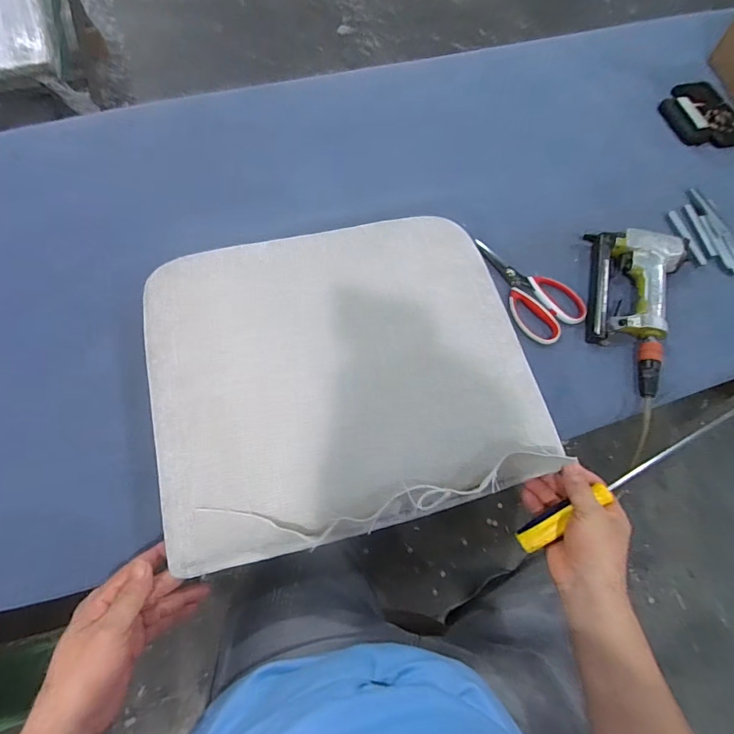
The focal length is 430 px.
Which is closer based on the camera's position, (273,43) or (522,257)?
(522,257)

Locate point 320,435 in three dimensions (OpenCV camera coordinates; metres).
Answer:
(-0.049, 0.073, 0.456)

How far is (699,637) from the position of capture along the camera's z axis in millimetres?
1076

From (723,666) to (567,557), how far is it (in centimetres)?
105.5

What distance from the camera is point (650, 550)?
113.0 cm

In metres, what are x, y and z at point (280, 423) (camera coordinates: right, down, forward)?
(-0.093, 0.061, 0.461)

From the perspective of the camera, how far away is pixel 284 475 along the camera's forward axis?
0.44 metres

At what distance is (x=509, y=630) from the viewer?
0.52m

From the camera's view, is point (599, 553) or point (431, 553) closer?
point (599, 553)

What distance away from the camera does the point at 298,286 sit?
525 millimetres

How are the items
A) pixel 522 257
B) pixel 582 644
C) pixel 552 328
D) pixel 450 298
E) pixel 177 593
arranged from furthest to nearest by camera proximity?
1. pixel 522 257
2. pixel 552 328
3. pixel 450 298
4. pixel 177 593
5. pixel 582 644

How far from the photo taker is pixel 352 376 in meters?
0.48

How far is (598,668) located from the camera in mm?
388

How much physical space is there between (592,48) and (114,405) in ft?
3.68

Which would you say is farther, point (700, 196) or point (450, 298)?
point (700, 196)

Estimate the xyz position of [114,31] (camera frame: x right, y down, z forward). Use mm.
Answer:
(-1148, -1528, 1950)

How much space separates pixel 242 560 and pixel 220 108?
0.66m

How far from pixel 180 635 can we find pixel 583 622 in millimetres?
994

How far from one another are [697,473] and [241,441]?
1260 millimetres

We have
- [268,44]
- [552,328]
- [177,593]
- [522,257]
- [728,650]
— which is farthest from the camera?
[268,44]

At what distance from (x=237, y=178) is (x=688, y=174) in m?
0.73

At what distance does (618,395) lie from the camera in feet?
1.84

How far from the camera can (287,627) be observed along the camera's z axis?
0.48 metres
